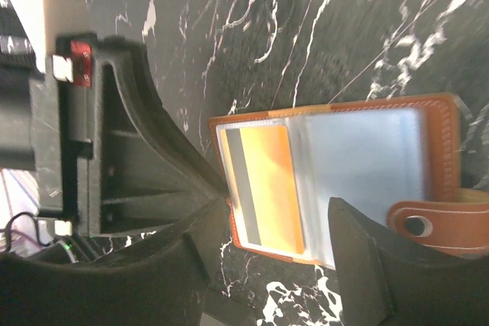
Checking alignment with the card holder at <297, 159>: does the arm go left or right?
right
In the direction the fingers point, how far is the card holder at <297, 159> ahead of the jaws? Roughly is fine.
approximately 3 cm
